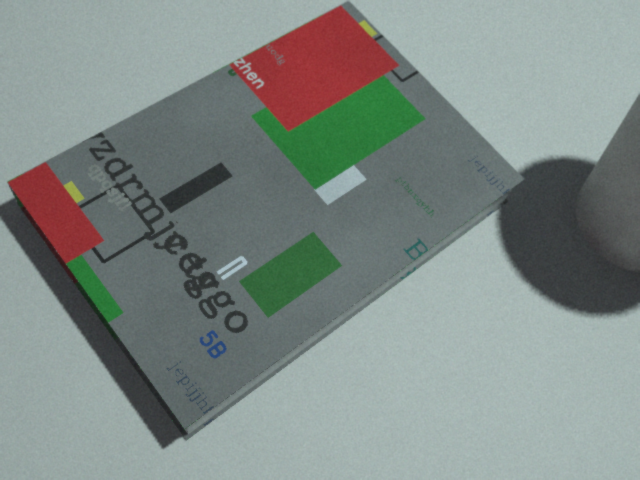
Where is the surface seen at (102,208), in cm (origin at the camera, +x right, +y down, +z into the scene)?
(-9.6, -1.4, 32.7)

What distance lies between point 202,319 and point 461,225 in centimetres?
12.8

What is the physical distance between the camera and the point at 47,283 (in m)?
0.333

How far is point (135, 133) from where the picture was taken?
1.136ft

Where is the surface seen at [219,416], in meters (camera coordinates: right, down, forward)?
(-0.043, 0.076, 0.317)

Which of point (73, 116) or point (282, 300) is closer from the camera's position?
point (282, 300)

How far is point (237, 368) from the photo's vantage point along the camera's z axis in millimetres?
303

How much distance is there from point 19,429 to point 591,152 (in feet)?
1.044

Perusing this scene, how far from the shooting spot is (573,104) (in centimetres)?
42.0

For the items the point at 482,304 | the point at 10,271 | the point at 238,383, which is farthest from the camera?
the point at 482,304

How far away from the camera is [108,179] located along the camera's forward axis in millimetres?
334

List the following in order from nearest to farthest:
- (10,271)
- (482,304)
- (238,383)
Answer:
1. (238,383)
2. (10,271)
3. (482,304)

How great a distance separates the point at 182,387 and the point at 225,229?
73 millimetres

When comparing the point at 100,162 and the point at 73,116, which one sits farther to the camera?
the point at 73,116

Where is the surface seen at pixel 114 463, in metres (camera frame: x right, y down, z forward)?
(-0.084, 0.092, 0.303)

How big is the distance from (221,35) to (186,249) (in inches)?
5.70

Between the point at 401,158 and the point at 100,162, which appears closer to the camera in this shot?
the point at 100,162

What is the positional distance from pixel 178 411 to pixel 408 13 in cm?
26.9

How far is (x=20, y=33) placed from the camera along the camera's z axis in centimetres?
39.1

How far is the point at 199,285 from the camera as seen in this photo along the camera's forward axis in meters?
0.317

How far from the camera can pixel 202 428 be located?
0.313 metres

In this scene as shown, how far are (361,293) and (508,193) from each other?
10.4 centimetres

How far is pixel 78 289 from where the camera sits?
1.092 ft
